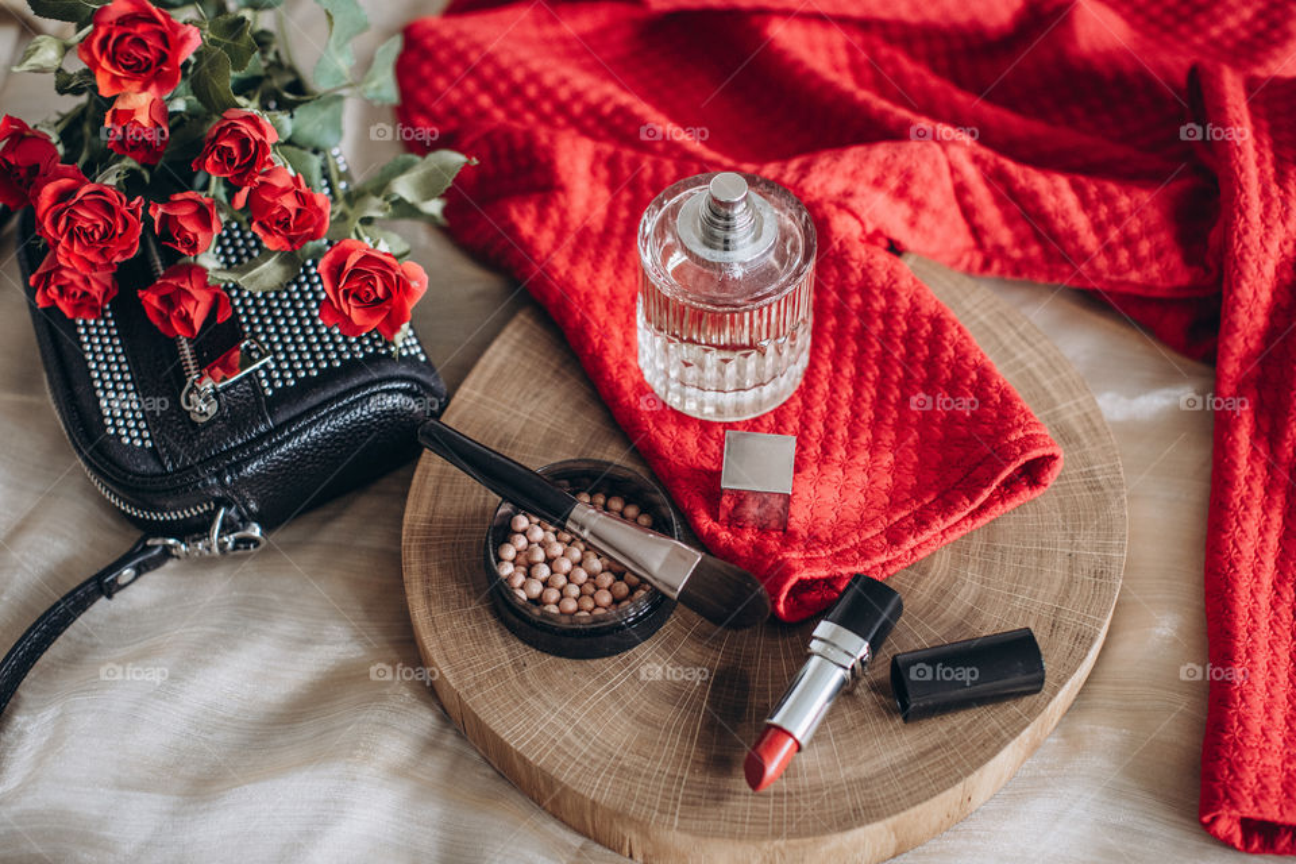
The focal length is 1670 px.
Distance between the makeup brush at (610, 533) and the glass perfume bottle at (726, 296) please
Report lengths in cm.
9.1 centimetres
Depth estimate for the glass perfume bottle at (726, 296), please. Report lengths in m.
0.554 metres
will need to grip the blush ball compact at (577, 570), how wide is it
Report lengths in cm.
6.5 centimetres
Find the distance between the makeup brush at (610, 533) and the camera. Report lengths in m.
0.522 metres
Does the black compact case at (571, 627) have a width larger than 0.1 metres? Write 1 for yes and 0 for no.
0
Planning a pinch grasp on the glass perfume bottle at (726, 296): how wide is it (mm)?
58 millimetres
